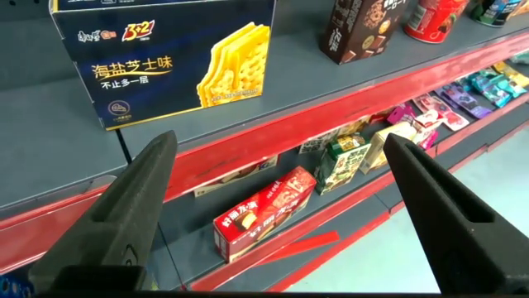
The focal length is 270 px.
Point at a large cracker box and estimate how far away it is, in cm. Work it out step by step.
Location: (168, 55)
Edge pixels: (75, 64), (264, 64)
Apparent size = 264 - 75 = 189 px
Actual size ≈ 15.1 cm
Depth = focal length × actual size / apparent size = 270 × 15.1 / 189 = 21.6 cm
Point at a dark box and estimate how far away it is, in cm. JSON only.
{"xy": [364, 19], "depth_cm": 30.8}
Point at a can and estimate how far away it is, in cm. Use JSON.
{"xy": [436, 13], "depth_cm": 38.0}
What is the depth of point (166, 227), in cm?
59.0
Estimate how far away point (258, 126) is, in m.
0.27
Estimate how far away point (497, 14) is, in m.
0.47
